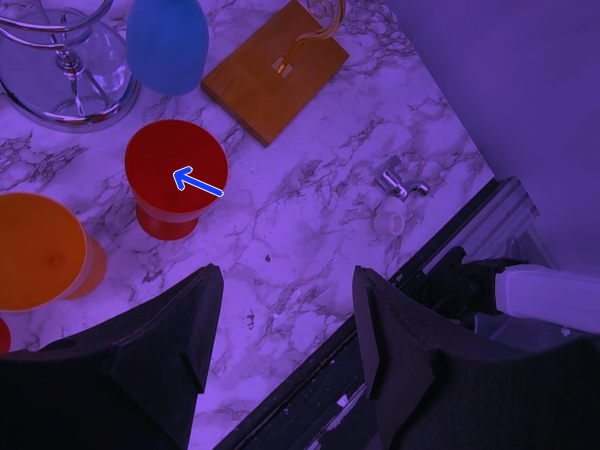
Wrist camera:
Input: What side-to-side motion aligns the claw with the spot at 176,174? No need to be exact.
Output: Left: 4 inches
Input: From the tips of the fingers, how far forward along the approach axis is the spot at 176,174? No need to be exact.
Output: 6 inches
